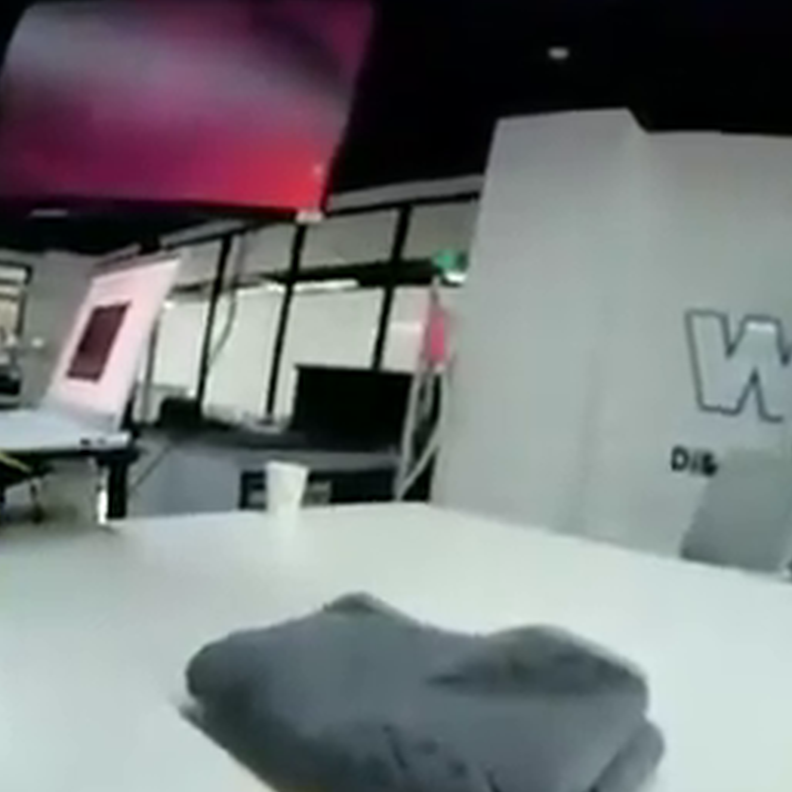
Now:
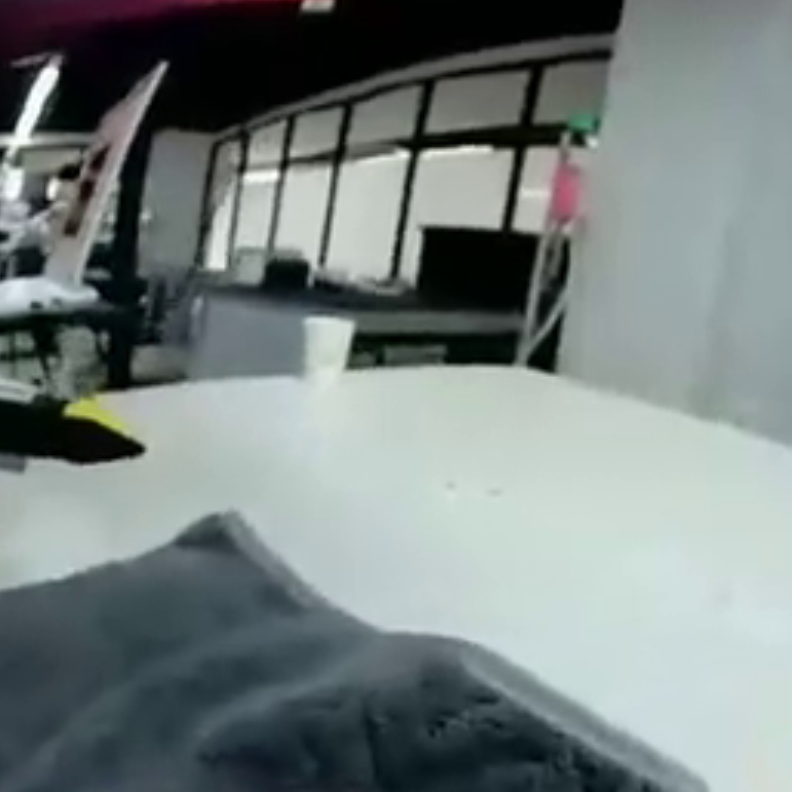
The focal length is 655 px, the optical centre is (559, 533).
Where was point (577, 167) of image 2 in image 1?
[447, 310]
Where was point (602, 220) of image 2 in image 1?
[472, 360]
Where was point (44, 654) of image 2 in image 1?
[304, 658]
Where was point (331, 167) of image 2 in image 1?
[208, 300]
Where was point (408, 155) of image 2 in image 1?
[282, 290]
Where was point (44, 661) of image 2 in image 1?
[306, 661]
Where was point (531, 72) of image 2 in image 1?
[400, 211]
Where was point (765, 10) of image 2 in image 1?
[618, 159]
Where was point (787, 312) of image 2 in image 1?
[640, 437]
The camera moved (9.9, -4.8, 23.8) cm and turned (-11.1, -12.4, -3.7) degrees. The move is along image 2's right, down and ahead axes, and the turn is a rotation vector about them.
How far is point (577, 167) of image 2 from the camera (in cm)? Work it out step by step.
Match in image 1: (447, 310)
Lens distortion: too large to triangulate
Depth ≈ 270.7 cm
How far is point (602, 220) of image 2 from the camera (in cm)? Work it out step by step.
Match in image 1: (472, 360)
Lens distortion: too large to triangulate
Depth ≈ 272.7 cm
